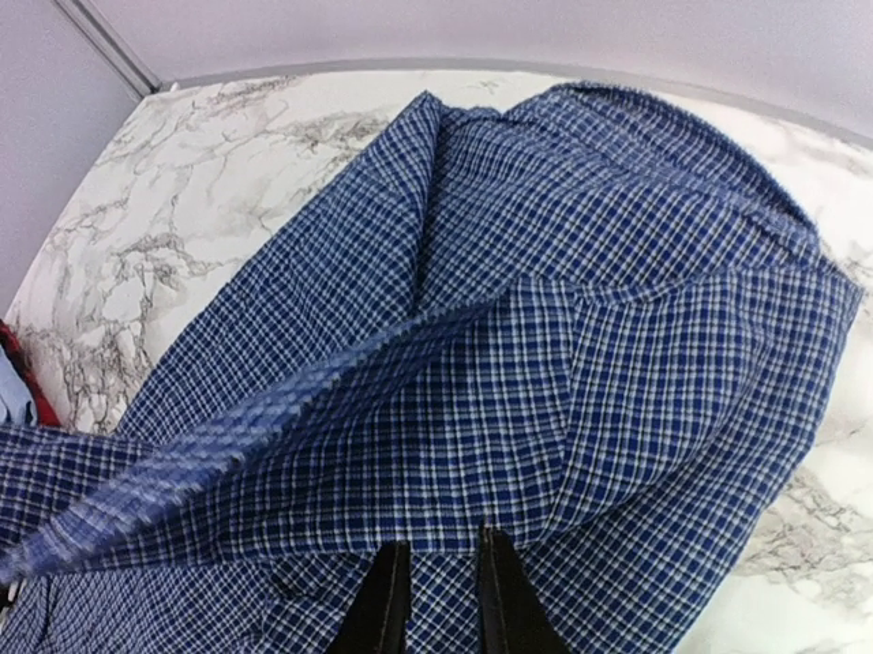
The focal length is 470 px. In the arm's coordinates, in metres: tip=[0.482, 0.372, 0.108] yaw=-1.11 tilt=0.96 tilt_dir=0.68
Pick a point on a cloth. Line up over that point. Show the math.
Cloth: at (553, 323)
Spot straight below the gripper: (430, 561)
Offset right in the image ≈ 0.032 m
Offset up in the image ≈ 0.088 m
Image right, in the arm's axes = (cos(yaw), sin(yaw)) = (cos(-1.11), sin(-1.11)) = (0.445, -0.896)
Image up, in the arm's axes = (-sin(yaw), cos(yaw)) = (0.896, 0.445)
Move = offset right * image right + offset up * image up = 0.032 * (0.445, -0.896) + 0.088 * (0.896, 0.445) = (0.093, 0.010) m
New position = tip + move = (0.482, 0.372) + (0.093, 0.010) = (0.575, 0.382) m
Distance to move = sqrt(0.093^2 + 0.010^2) = 0.094 m
Lined up to begin with (within 0.02 m)? 0.094 >= 0.02, so no
